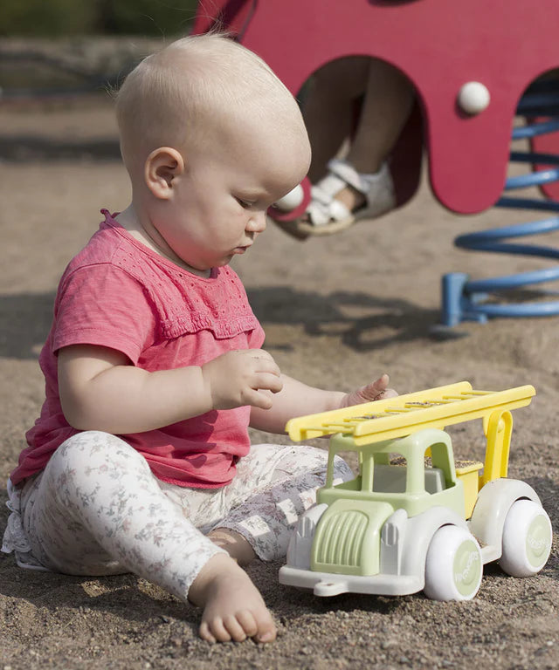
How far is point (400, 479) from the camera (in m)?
1.561
